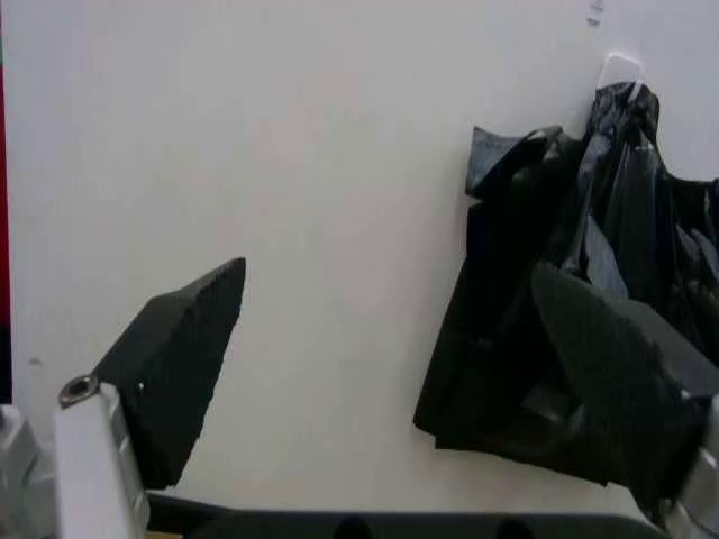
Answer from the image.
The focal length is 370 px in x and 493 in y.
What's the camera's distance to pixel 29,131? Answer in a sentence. The distance from the camera to pixel 29,131 is 0.449 meters.
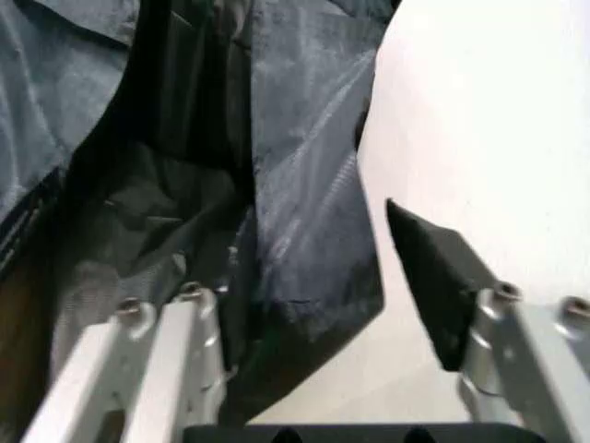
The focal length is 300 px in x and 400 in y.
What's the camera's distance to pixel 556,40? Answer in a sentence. The distance from the camera to pixel 556,40 is 0.291 meters.
